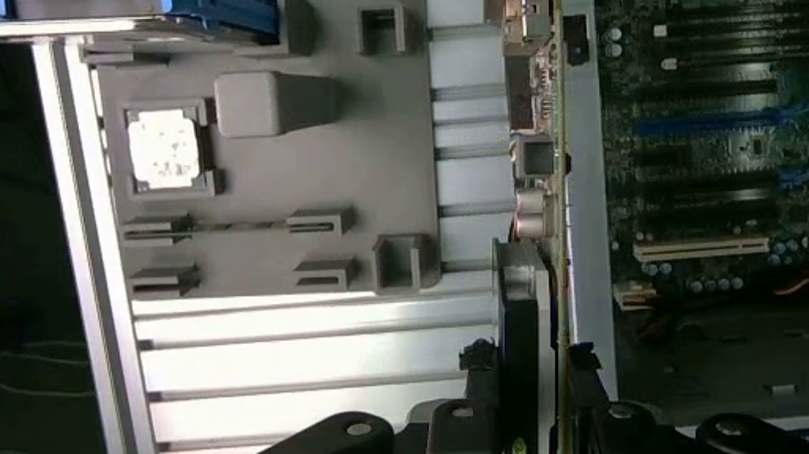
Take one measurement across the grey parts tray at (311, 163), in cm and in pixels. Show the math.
Actual span ≈ 21.6 cm
Opposite edges: (107, 149), (430, 131)
Span in pixels = √((430 - 107)² + (149 - 131)²) = 324 px
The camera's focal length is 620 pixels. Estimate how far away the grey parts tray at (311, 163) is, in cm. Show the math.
Depth = focal length · actual span / span in pixels = 620 · 21.6 / 324 = 41.3 cm
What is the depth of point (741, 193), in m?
0.408
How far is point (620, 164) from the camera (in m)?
0.405
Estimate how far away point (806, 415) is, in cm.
27.9
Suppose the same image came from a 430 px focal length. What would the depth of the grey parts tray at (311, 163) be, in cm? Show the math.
Depth = focal length · actual span / span in pixels = 430 · 21.6 / 324 = 28.7 cm
